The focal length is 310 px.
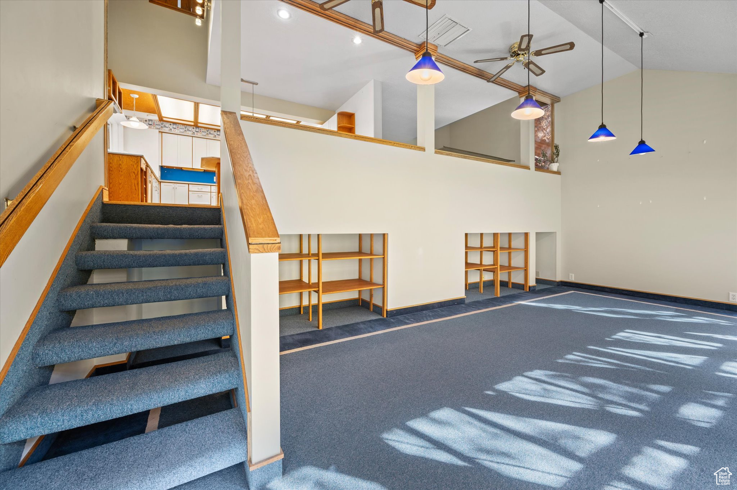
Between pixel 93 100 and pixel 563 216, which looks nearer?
pixel 93 100

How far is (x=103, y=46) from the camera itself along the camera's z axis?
304 centimetres

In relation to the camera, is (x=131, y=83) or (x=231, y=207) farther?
(x=131, y=83)

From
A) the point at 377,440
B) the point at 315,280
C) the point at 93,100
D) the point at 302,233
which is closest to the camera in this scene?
the point at 377,440

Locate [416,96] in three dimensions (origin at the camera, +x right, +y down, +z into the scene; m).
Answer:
(0.93, -2.85, 5.90)

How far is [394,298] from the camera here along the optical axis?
4480 millimetres

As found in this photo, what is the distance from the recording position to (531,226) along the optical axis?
248 inches

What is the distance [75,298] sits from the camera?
1926mm

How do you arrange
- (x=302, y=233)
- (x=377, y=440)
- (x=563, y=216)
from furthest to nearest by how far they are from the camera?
(x=563, y=216) → (x=302, y=233) → (x=377, y=440)

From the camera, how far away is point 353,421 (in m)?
2.01

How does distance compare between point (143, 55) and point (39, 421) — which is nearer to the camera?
point (39, 421)

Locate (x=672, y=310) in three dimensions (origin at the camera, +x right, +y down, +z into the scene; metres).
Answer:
(4.66, 1.01, 4.73)

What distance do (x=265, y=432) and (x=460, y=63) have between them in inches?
225

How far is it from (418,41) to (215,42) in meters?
2.89

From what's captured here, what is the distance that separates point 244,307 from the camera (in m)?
1.63

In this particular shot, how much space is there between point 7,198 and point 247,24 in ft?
11.6

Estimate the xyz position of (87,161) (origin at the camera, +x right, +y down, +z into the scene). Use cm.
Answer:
(-236, -70, 259)

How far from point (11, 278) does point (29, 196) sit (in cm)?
40

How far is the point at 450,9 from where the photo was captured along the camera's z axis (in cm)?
389

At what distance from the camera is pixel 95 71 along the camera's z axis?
9.23ft

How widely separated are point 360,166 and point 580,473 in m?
3.61

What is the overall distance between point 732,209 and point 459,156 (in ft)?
13.5

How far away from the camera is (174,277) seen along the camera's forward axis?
11.1 ft
